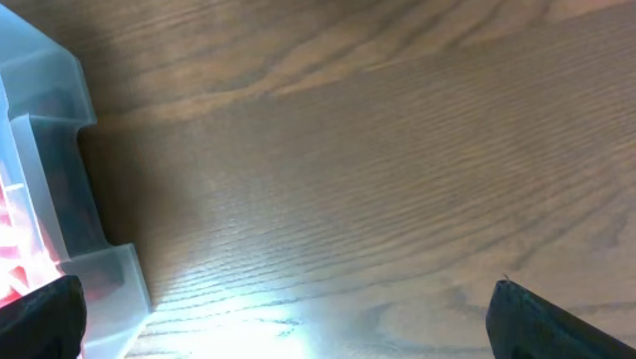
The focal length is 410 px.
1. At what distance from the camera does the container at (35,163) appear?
8 inches
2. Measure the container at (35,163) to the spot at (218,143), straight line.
6 inches
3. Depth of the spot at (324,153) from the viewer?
13 inches
